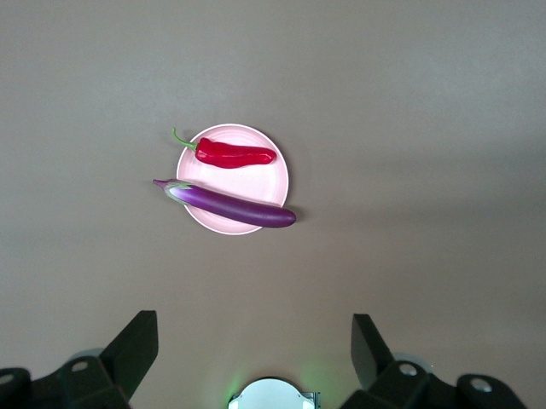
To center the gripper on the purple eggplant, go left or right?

left

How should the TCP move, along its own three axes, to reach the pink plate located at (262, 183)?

15 millimeters left, 68 millimeters up, 442 millimeters forward

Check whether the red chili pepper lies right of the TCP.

no

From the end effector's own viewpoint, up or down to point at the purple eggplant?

up

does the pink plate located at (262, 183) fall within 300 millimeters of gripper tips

no

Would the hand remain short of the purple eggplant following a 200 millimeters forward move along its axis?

yes

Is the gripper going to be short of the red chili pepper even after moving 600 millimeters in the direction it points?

no

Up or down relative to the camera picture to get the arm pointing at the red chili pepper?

up

